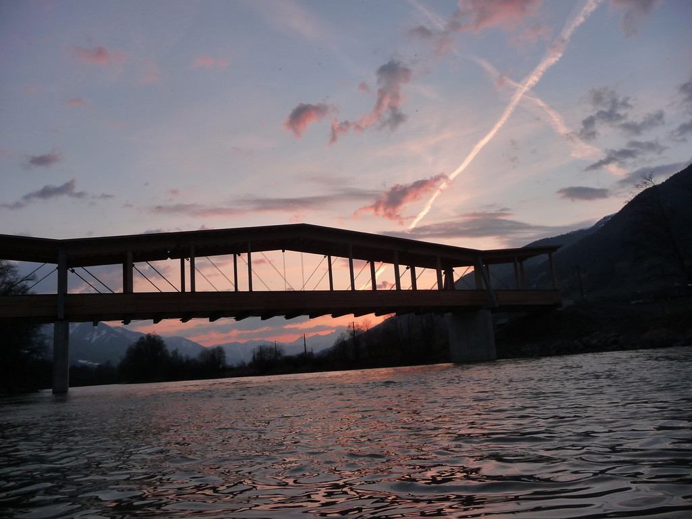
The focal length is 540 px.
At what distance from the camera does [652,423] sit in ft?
21.7

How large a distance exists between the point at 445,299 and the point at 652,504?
4536 cm

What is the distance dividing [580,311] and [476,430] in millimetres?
53151

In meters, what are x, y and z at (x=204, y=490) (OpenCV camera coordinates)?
(-1.22, 1.99, 4.66)

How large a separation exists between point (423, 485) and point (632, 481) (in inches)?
60.4

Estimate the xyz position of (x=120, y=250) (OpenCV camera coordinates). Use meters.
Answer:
(-15.42, -0.62, 37.06)

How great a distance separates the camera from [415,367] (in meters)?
47.1

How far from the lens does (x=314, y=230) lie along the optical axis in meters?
44.1

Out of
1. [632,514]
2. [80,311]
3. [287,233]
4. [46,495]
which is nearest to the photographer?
[632,514]

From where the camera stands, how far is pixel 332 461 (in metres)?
5.70

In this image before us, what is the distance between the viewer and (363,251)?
51125 mm

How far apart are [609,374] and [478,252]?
128 feet

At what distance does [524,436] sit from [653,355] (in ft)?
85.2

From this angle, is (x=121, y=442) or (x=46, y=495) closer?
(x=46, y=495)

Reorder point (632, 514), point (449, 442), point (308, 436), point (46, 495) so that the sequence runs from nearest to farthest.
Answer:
point (632, 514), point (46, 495), point (449, 442), point (308, 436)

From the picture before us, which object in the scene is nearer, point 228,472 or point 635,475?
point 635,475

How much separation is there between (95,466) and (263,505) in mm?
3291

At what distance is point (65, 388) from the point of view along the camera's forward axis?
3619 centimetres

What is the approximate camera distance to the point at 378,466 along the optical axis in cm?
519

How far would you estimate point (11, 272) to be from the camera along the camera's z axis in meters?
57.0

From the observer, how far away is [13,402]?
29.4 m

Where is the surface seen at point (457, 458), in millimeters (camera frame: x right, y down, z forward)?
(1086, 1944, 5293)
